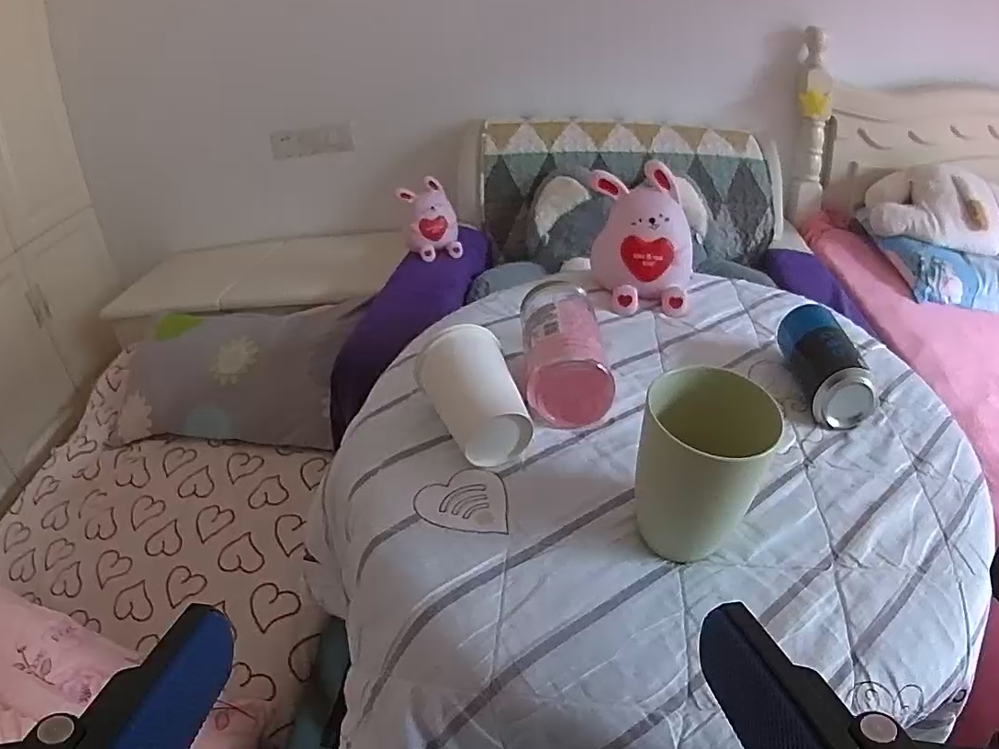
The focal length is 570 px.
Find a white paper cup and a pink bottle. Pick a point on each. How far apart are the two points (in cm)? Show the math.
White paper cup: pixel (462, 369), depth ≈ 40.3 cm
Pink bottle: pixel (568, 382), depth ≈ 41.0 cm
Gap in the image plane ≈ 7.9 cm
Depth gap = 41.0 − 40.3 = 0.7 cm
Distance = √(gap in the image plane² + depth gap²) = √(7.9² + 0.7²) = 7.9 cm
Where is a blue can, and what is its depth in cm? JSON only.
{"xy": [819, 352], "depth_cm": 39.9}
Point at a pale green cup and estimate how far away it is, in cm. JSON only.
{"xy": [712, 427], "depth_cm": 31.3}
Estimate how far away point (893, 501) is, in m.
0.330
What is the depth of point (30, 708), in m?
0.466
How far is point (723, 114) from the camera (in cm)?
109.8
